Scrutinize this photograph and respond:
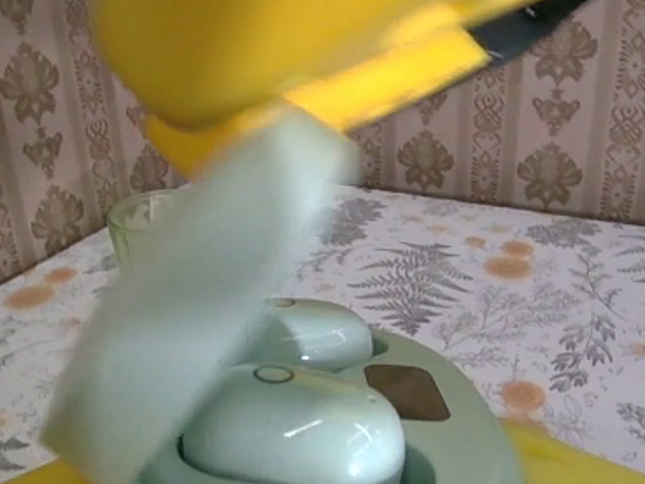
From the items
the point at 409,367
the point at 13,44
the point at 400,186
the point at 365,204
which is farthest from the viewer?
the point at 400,186

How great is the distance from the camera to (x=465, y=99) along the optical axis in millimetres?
750

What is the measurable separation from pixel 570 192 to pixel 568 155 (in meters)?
0.041

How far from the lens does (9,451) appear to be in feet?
1.334

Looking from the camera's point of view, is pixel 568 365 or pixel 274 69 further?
pixel 568 365

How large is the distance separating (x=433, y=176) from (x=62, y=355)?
471 mm

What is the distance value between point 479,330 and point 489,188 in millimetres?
306

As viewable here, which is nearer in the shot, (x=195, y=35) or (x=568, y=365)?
(x=195, y=35)

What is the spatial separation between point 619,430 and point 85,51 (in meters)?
0.571

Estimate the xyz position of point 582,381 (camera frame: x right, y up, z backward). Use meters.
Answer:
(0.170, -0.091, -0.452)

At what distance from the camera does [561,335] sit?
19.66 inches

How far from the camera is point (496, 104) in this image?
0.737 metres

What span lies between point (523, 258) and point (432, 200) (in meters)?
0.158

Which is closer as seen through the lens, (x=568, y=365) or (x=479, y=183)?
(x=568, y=365)

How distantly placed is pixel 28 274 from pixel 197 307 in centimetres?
62.0

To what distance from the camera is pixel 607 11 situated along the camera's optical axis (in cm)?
65.3

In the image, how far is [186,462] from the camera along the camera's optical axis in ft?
0.204

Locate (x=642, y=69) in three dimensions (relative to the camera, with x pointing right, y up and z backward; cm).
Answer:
(31.1, 16.8, -66.0)

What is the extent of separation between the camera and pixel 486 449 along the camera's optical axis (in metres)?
0.066

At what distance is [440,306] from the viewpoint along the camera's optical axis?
0.543 metres

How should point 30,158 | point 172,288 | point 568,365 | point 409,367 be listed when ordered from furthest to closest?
point 30,158 > point 568,365 > point 409,367 > point 172,288

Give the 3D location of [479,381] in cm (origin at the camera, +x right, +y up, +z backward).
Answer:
(10.3, -9.1, -45.5)

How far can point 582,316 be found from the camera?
523 millimetres
